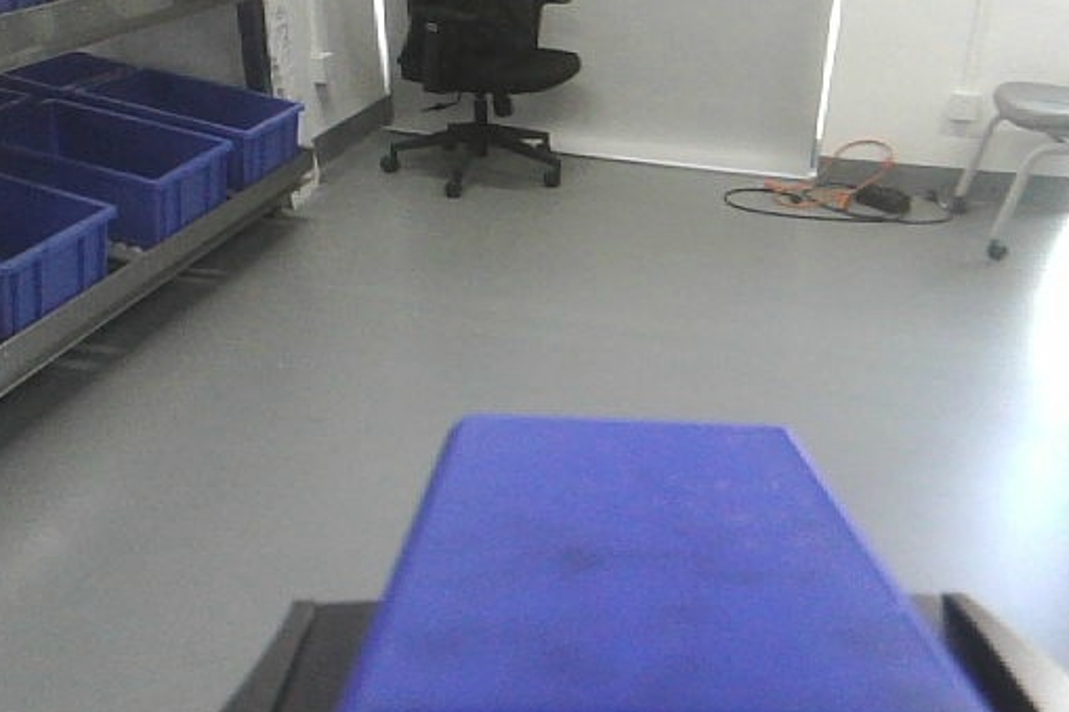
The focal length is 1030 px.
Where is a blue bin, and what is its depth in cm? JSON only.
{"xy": [645, 694], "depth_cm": 7.2}
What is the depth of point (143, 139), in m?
2.57
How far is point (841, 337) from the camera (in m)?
2.67
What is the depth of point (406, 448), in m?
2.12
